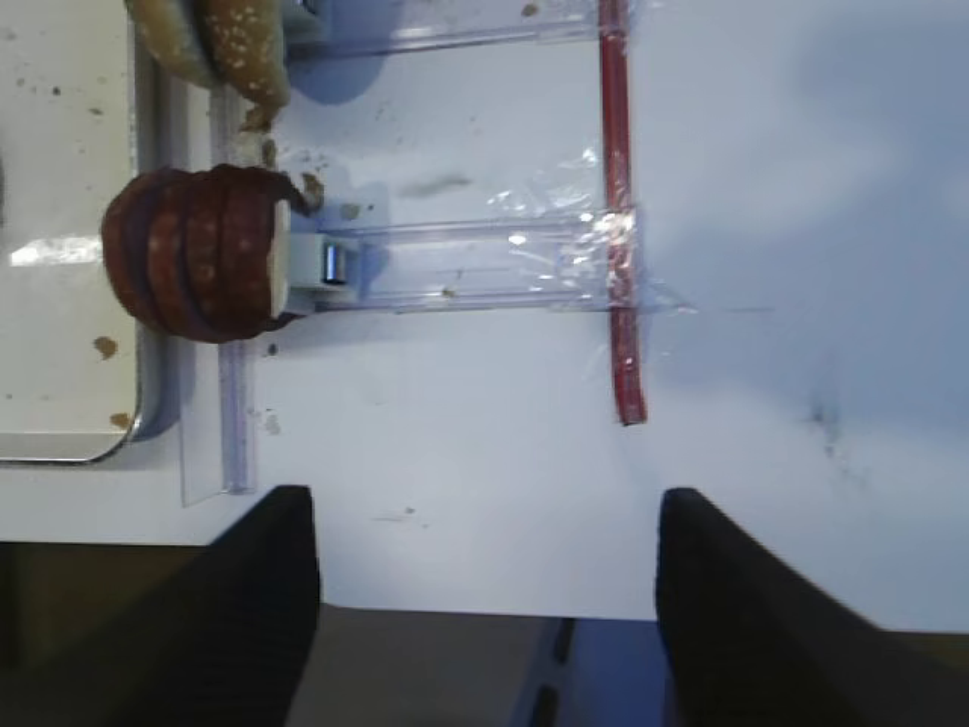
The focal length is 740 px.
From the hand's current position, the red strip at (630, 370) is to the right.
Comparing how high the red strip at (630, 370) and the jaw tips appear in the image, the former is higher.
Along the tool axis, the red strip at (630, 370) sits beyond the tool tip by 164 mm.
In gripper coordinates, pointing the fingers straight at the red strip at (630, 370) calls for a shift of 56 mm right and 42 mm down.
